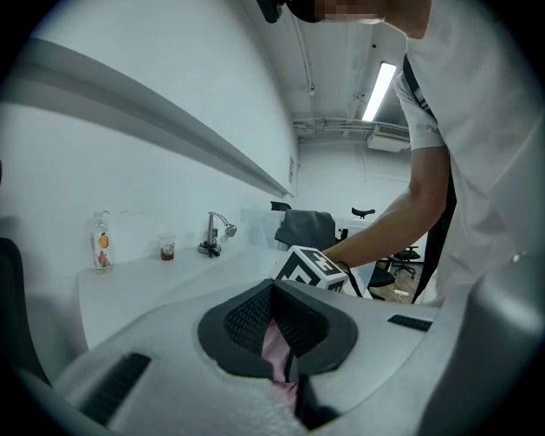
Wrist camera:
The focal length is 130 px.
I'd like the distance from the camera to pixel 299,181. about 3.056 metres
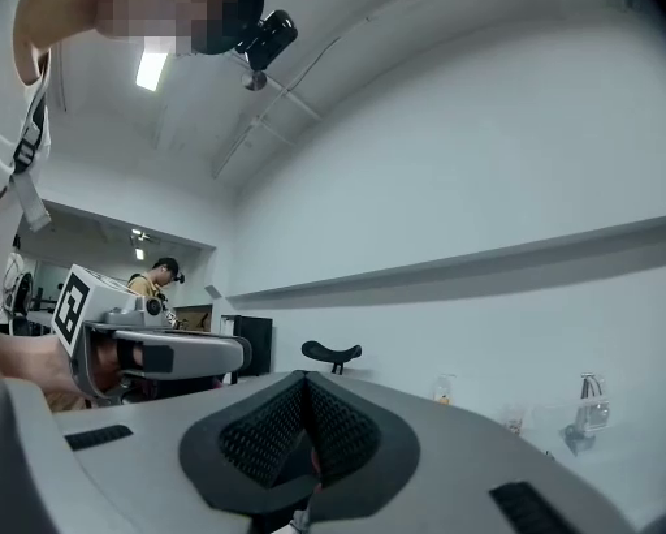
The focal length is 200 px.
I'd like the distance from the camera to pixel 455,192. about 0.785 metres
